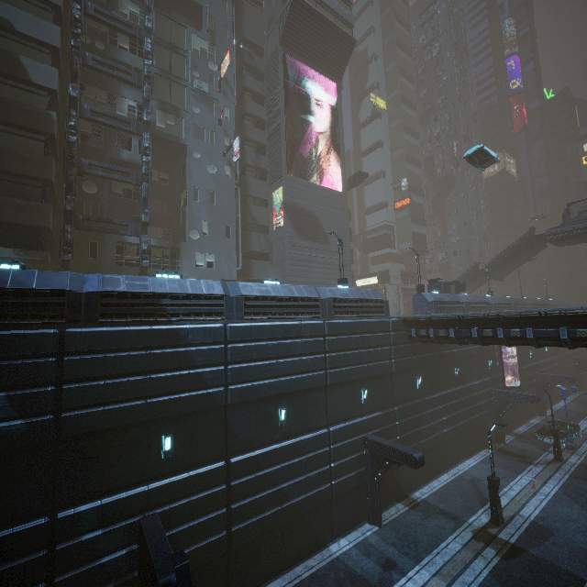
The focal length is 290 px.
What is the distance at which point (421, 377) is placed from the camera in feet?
72.1

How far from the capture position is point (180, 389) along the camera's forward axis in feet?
39.6

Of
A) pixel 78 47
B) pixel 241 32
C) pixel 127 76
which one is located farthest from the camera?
pixel 241 32

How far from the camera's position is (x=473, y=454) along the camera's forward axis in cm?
2548

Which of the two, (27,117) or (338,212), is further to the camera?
(338,212)

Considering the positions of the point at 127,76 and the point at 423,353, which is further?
the point at 127,76

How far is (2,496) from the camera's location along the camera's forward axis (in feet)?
29.5

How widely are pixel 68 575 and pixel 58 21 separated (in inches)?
1230

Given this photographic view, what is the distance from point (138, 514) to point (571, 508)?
958 inches

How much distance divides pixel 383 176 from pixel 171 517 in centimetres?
5809

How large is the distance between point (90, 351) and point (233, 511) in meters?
9.05

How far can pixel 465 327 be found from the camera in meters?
18.5

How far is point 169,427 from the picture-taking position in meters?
11.9

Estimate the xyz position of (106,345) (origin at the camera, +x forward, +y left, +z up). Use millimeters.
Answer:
(10773, 6851, -1902)

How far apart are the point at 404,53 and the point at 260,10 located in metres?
37.9

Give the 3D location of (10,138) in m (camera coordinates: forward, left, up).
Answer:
(17.44, 16.81, 9.24)

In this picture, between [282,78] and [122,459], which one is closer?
[122,459]

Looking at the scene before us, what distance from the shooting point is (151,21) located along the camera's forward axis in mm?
23578

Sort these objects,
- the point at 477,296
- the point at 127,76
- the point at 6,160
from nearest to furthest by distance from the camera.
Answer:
1. the point at 6,160
2. the point at 127,76
3. the point at 477,296

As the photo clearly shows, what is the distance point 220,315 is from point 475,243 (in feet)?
213

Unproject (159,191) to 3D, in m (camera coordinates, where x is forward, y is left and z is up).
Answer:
(28.92, 13.24, 10.08)

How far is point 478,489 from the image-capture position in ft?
66.6

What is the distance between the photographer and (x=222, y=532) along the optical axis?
41.1ft
